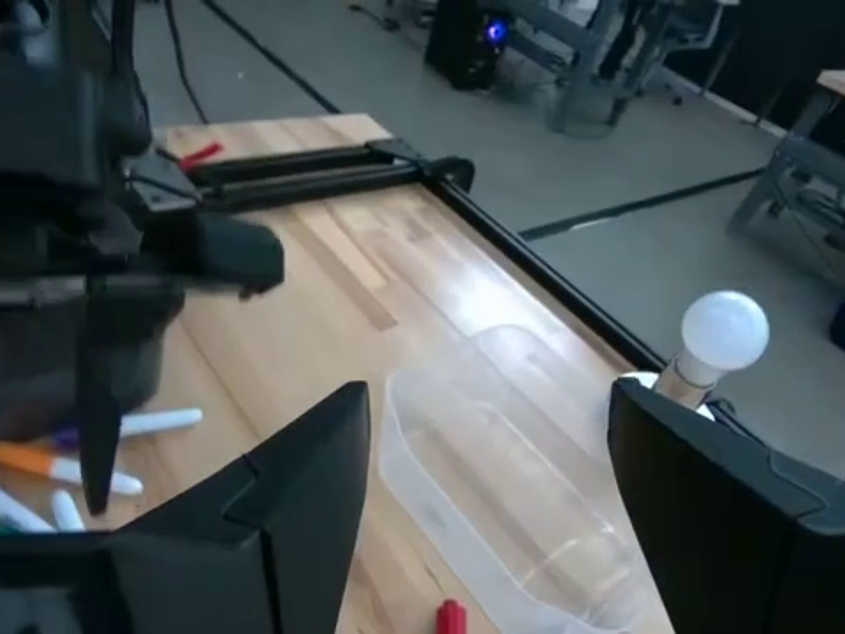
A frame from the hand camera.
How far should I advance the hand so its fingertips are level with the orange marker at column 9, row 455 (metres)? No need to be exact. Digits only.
0.19
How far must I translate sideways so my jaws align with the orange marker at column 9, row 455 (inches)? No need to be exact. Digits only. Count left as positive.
11
